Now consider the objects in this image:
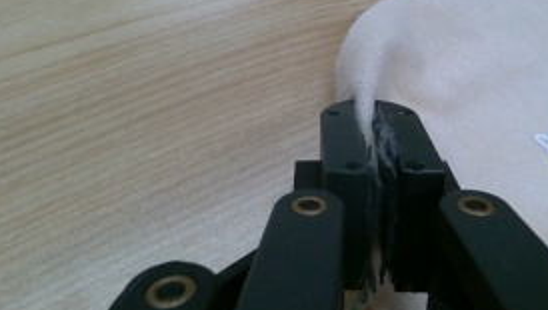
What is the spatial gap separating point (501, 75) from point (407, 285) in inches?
2.62

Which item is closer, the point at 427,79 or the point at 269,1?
the point at 427,79

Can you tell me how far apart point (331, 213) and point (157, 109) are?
0.069 m

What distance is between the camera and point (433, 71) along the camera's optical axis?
0.360ft

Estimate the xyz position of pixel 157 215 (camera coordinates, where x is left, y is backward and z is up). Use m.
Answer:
(0.028, -0.110, -0.014)

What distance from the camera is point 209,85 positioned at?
125 millimetres

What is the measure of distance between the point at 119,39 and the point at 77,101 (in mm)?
23

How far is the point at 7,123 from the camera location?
0.121 metres

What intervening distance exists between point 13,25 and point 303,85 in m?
0.088

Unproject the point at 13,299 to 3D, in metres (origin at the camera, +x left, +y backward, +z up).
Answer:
(0.056, -0.103, -0.031)

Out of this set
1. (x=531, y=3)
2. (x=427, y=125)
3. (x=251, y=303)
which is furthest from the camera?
(x=531, y=3)

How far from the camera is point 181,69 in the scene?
127 millimetres

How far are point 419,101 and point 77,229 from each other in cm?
8.8

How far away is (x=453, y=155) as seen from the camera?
0.099 m

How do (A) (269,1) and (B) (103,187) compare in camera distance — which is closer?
(B) (103,187)

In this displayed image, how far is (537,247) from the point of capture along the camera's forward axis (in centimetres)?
5.9

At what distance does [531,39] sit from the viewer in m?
0.118

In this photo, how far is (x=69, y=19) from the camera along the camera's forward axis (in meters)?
0.136

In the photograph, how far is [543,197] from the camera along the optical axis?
93mm

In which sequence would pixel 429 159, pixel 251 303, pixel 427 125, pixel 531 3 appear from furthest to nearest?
pixel 531 3 → pixel 427 125 → pixel 429 159 → pixel 251 303

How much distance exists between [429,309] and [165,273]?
0.155 ft

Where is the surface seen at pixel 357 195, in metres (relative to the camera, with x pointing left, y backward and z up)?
(-0.015, -0.079, -0.007)

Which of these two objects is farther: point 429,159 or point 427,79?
point 427,79
